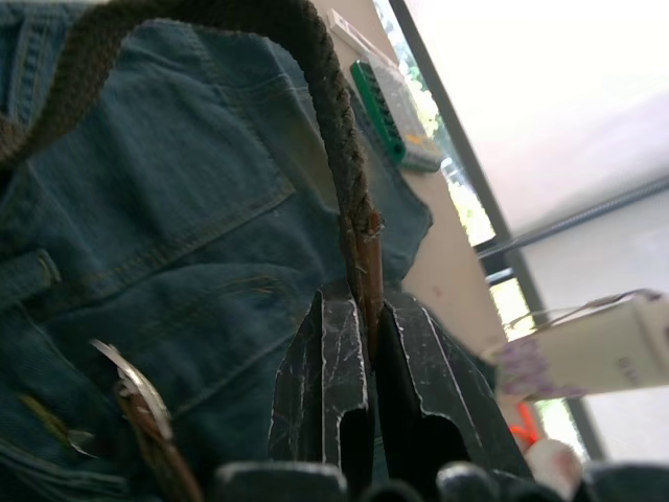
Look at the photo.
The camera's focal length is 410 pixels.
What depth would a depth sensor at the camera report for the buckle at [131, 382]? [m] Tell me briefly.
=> Its depth is about 0.158 m.
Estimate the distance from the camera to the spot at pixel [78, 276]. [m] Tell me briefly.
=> Close to 0.165 m.
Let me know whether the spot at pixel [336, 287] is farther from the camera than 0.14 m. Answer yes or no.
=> no
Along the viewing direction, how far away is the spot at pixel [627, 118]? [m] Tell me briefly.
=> Roughly 0.659 m from the viewpoint.
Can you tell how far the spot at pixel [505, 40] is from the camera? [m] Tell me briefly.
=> About 0.745 m from the camera.
